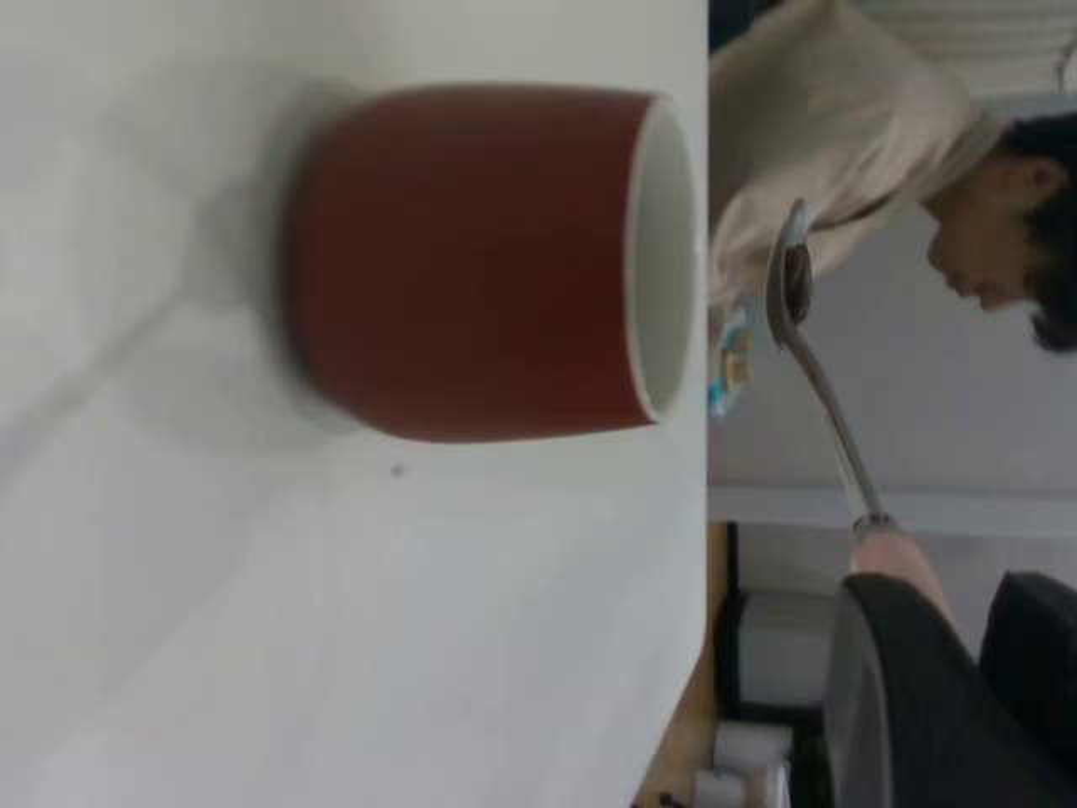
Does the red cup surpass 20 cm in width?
no
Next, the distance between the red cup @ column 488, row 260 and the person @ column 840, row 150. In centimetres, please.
80.8 cm
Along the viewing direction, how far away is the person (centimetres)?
95.3 cm
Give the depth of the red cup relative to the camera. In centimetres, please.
22.4 cm
